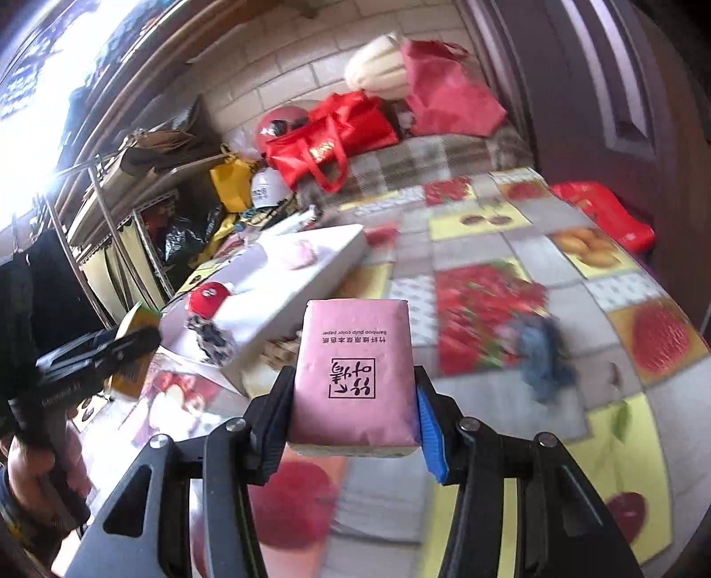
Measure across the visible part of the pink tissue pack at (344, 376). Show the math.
True span ≈ 4.5 cm
Opposite edges: (295, 376), (413, 378)
Span in the image = √((413 - 295)² + (378 - 376)²) = 118 px
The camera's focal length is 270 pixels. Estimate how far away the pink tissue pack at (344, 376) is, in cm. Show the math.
Depth = focal length × true span / span in the image = 270 × 4.5 / 118 = 10.3 cm
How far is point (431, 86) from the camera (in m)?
0.557
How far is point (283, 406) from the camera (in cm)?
8.9
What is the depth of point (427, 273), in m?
0.316
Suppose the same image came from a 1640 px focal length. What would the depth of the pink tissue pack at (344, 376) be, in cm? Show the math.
Depth = focal length × true span / span in the image = 1640 × 4.5 / 118 = 62.5 cm
